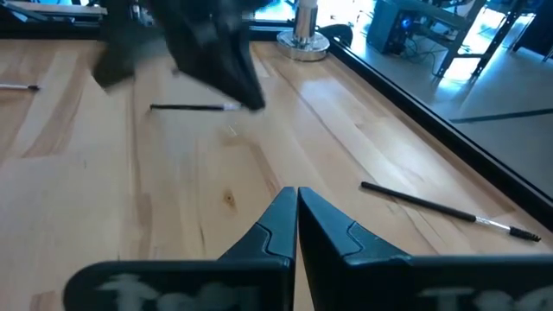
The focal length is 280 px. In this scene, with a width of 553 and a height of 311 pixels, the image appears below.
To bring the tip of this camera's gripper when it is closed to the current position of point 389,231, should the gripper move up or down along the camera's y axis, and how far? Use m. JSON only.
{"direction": "down", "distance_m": 0.048}

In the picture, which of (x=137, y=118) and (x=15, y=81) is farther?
(x=15, y=81)

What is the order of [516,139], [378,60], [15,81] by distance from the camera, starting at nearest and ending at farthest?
[15,81]
[516,139]
[378,60]

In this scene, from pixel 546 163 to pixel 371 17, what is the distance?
97.27 inches

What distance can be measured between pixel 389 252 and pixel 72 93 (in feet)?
1.245

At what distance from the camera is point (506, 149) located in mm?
1973

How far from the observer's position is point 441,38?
9.531ft

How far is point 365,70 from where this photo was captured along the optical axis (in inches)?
18.46

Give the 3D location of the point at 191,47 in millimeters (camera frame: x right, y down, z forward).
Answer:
(-61, -78, 205)

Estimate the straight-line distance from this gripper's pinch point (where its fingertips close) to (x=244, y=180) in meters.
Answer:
0.153

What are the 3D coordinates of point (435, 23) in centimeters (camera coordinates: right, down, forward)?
(170.0, -137.6, 296.2)

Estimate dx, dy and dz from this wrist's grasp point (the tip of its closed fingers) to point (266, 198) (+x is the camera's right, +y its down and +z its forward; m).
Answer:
(-0.018, 0.020, 0.136)

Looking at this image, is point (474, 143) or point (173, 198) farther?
point (474, 143)

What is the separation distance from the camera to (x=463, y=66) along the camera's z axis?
3078 millimetres

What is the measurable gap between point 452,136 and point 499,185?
74 millimetres

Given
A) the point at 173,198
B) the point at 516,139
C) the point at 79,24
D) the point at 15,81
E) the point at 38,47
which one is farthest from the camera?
the point at 516,139

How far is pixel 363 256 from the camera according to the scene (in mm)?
59

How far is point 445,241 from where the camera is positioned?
9.30 inches

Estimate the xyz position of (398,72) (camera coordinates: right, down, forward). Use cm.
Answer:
(123.5, -81.1, 279.8)

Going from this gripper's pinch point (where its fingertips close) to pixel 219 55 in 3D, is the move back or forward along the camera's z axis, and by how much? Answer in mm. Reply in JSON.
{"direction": "forward", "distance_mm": 108}

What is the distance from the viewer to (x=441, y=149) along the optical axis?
0.340 meters

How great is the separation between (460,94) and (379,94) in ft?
8.912

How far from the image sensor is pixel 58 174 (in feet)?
0.763

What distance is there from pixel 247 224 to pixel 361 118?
225 mm

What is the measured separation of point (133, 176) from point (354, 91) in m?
0.329

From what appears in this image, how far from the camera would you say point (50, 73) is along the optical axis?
34.8cm
